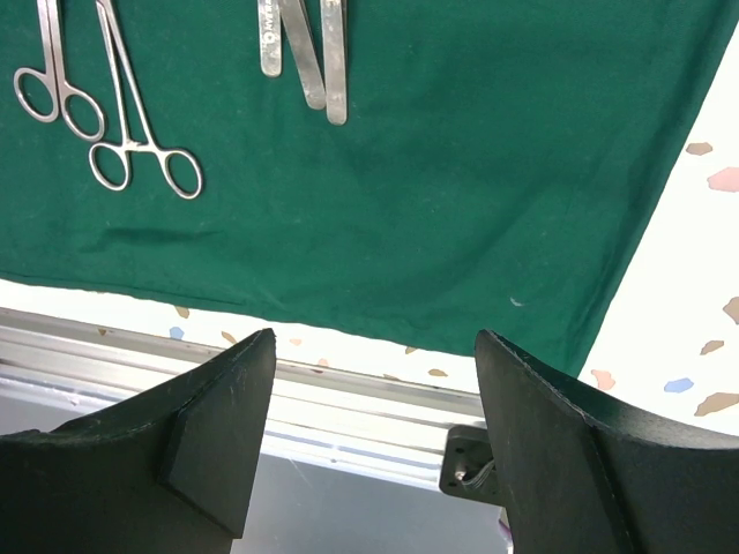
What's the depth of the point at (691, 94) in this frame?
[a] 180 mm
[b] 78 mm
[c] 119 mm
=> a
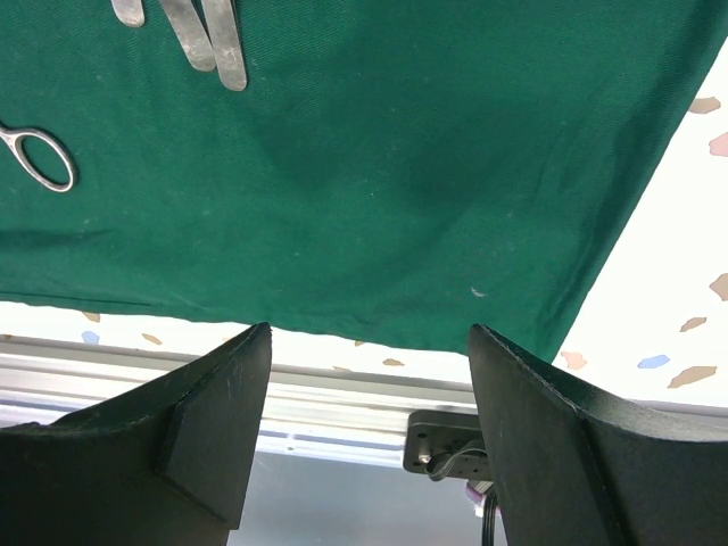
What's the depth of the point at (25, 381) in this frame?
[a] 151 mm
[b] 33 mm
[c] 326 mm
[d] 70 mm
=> c
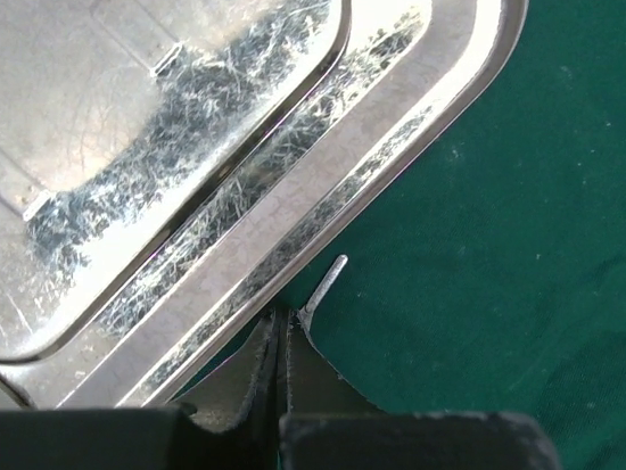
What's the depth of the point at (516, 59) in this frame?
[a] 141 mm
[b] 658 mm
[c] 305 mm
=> a
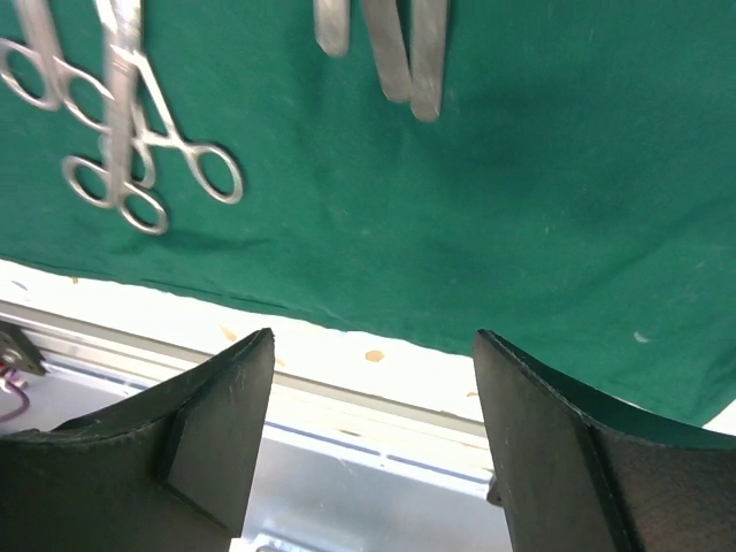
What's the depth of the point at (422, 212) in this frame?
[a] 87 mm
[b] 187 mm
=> b
